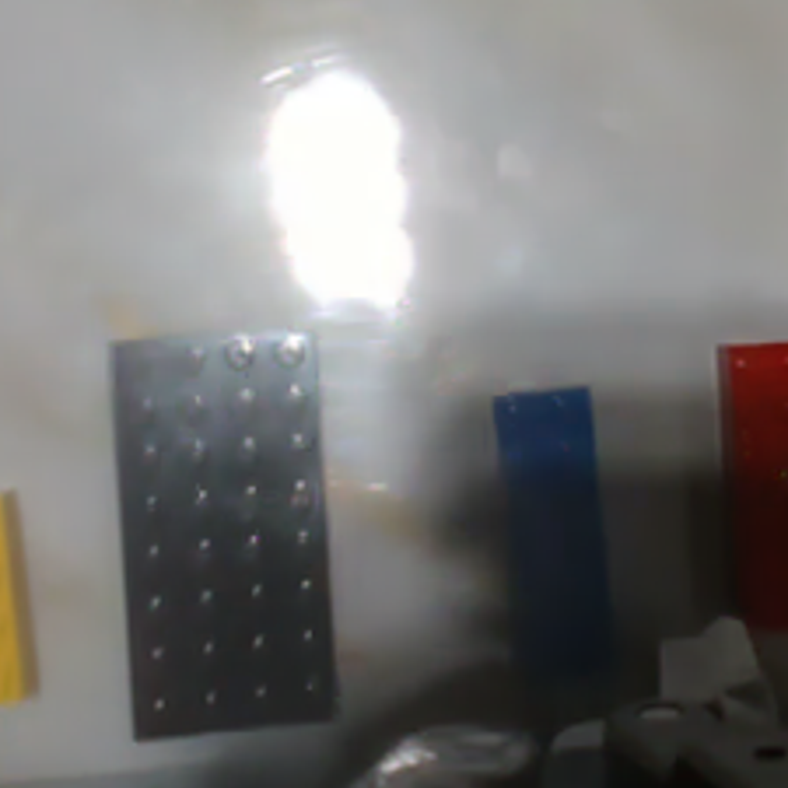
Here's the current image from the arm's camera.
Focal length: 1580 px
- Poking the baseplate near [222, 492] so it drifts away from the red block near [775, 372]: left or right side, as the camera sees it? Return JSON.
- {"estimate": "right"}
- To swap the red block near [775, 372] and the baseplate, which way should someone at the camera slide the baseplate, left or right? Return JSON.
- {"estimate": "right"}
